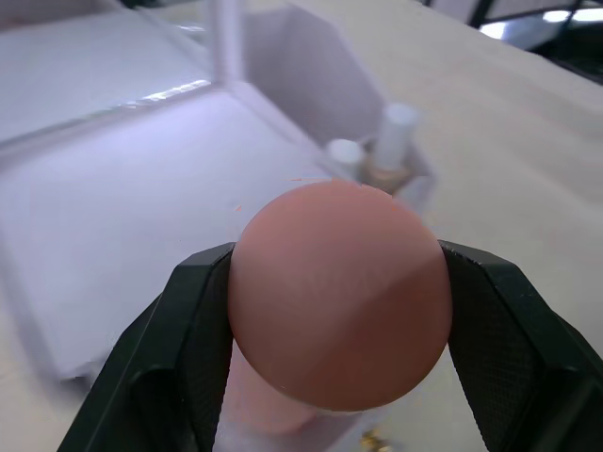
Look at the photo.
Operator: Of the point at (469, 376) and the point at (319, 29), which has the smaller depth?
Robot: The point at (469, 376).
Operator: Tell me the distance from the camera to the pink makeup sponge located at (339, 292). No need to be exact.
Robot: 8 centimeters.
Operator: I'm trying to tell which is farther from the camera, the point at (242, 60) or the point at (23, 169).
Robot: The point at (242, 60).
Operator: does the point at (374, 359) exceed 4.9 centimeters in distance from the camera
Robot: Yes.
Operator: What's the z-distance of the point at (220, 287) from the camera? No need to be exact.
Robot: 8 centimeters.
